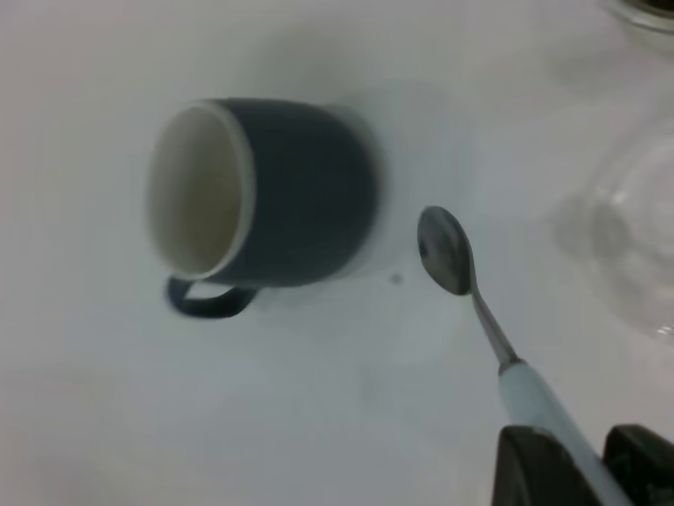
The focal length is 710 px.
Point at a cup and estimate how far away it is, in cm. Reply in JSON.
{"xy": [264, 189], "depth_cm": 29.2}
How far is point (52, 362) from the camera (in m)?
0.59
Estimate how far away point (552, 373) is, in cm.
29.7
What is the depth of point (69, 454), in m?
0.59
